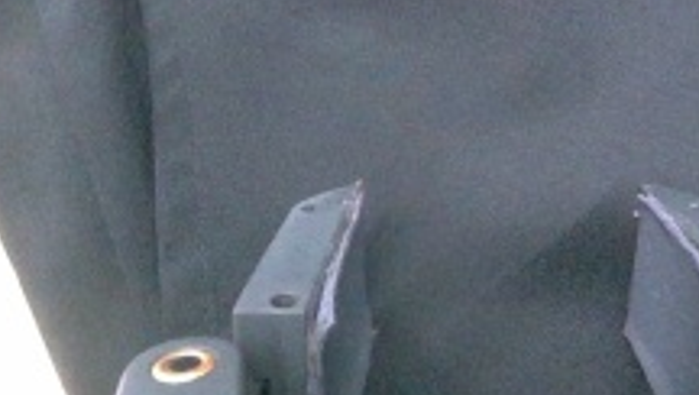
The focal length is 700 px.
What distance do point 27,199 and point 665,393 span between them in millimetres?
105

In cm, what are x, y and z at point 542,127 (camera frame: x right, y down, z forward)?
(3.7, -1.3, 13.0)

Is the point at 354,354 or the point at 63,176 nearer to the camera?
the point at 354,354

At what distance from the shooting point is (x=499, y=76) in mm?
139

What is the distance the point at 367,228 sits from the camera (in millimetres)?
123

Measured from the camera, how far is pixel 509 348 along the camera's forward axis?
0.106 metres

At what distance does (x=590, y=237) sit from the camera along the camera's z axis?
11.3cm

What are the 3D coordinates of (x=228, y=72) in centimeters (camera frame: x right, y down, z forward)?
(-2.3, -2.5, 14.3)

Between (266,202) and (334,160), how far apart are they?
1.5cm

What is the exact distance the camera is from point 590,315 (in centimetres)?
10.8

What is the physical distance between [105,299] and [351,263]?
0.144ft

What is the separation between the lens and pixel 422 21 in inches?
5.84

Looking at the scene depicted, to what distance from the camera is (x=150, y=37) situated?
146 mm

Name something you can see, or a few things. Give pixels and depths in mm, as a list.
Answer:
- dark cloth (558, 21): 147 mm

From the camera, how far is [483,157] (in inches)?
4.97
